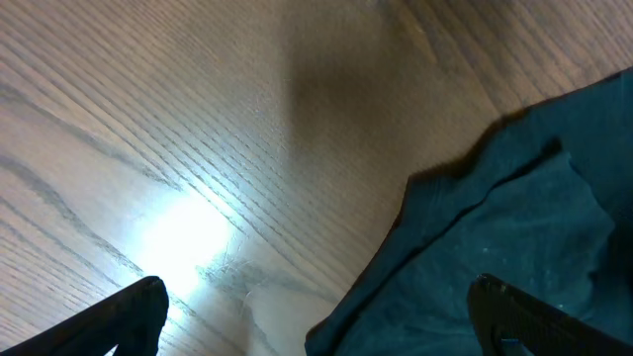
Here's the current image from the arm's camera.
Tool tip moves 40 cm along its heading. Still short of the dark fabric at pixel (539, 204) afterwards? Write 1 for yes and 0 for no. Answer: 0
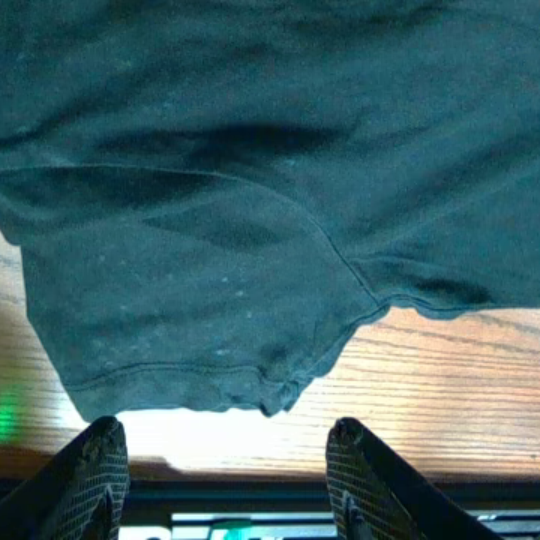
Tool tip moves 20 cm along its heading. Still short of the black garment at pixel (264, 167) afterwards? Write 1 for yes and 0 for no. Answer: 0
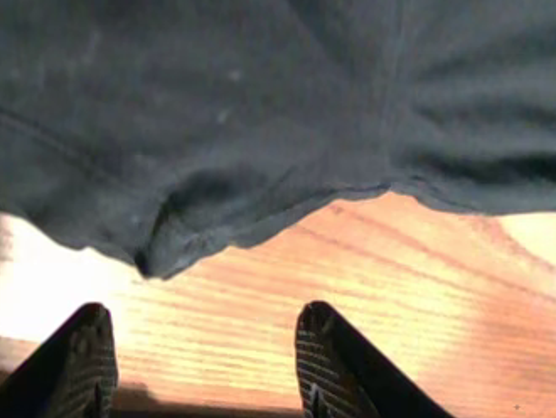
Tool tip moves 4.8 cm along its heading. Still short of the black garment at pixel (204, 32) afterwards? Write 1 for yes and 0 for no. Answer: 1
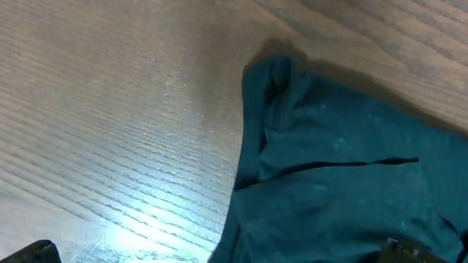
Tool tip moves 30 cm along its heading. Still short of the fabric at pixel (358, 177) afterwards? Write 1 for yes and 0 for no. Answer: 0
